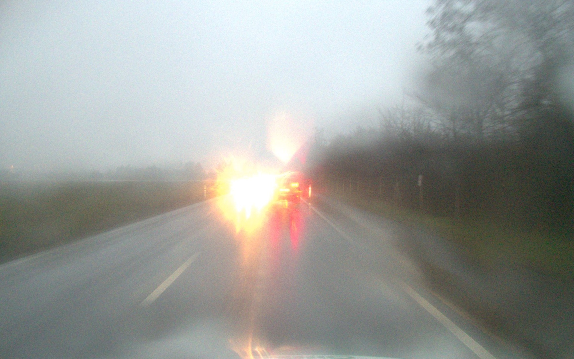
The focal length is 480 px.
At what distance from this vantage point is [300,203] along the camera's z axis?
2545 centimetres

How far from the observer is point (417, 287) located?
22.4ft

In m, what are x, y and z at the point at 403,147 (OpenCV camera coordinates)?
(5.64, -1.41, 24.34)

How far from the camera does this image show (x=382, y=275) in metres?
8.00

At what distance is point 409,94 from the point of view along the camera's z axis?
1370 inches

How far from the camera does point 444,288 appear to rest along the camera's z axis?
7.12m

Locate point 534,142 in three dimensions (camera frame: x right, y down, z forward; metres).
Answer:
(8.40, -1.11, 16.69)

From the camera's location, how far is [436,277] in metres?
7.82

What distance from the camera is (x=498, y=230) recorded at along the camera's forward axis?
1603 cm

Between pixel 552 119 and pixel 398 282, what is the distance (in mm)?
9234

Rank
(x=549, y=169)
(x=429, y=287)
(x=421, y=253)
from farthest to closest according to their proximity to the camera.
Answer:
(x=549, y=169)
(x=421, y=253)
(x=429, y=287)

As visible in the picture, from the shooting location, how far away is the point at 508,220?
16.7 m

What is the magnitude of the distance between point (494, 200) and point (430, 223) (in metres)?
2.50

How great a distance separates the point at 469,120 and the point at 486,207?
25.0 feet

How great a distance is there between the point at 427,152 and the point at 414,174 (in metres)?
1.24

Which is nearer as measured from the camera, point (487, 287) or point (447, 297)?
point (447, 297)

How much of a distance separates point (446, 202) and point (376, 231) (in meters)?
9.47

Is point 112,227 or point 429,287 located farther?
point 112,227

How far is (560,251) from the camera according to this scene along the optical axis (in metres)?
11.7

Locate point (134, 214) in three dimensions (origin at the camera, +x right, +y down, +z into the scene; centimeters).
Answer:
(-702, 163, 2157)

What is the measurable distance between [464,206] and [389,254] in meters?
10.4

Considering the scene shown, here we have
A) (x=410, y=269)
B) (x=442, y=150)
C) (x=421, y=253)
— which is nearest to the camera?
(x=410, y=269)

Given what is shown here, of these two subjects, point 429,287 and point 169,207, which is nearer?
point 429,287
